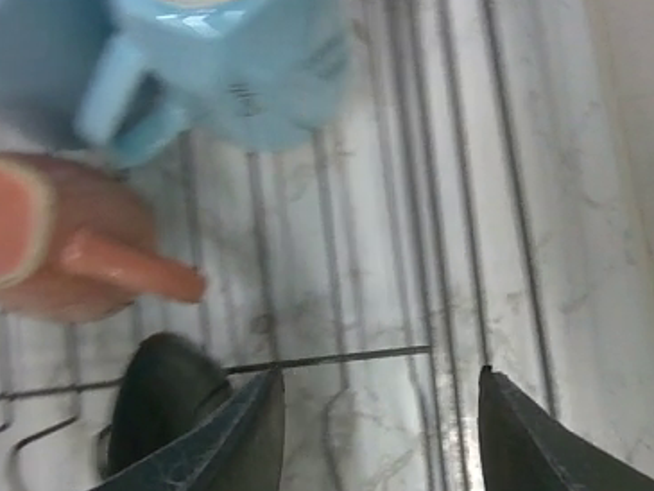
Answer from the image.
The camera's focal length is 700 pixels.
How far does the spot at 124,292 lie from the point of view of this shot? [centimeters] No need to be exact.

29 cm

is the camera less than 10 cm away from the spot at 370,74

no

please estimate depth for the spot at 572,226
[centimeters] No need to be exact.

34 cm

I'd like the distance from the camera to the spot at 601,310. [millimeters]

332 mm

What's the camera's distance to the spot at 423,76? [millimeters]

348 mm

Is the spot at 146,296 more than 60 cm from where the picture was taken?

no

